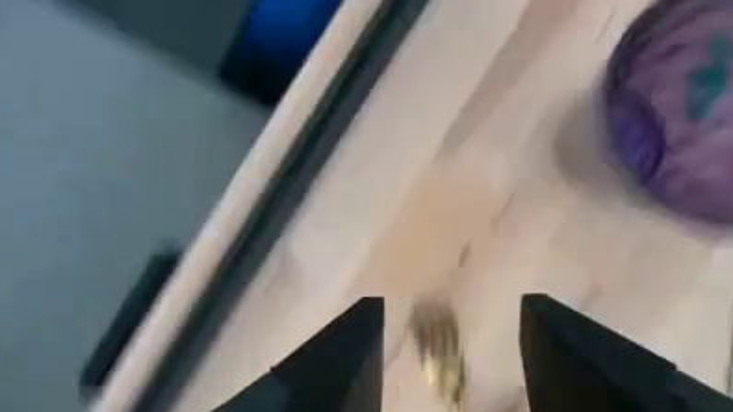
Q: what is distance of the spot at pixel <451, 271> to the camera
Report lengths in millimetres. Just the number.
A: 368
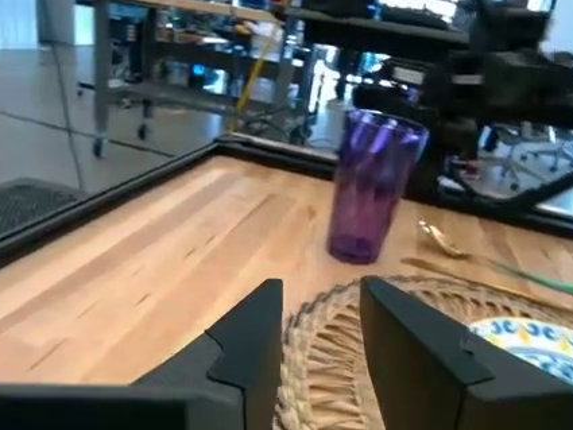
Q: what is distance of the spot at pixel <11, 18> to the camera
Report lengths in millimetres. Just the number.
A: 5096
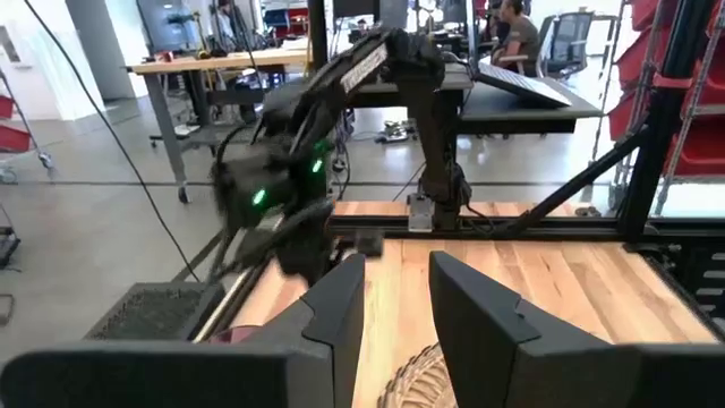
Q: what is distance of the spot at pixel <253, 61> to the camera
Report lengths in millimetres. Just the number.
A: 2368
